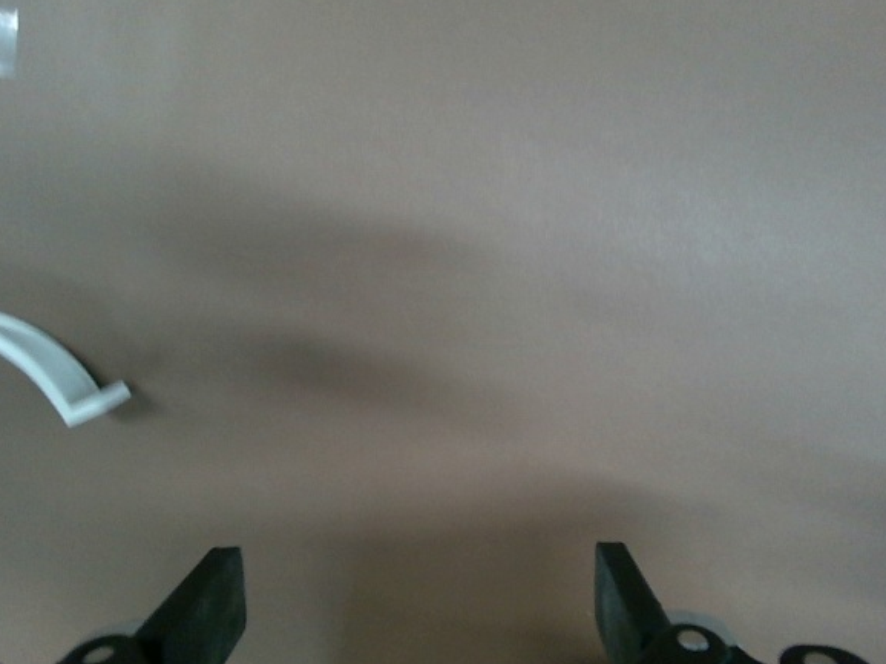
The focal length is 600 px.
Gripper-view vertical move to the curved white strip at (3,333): Up
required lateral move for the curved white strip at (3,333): Left
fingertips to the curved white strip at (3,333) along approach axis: 17 centimetres
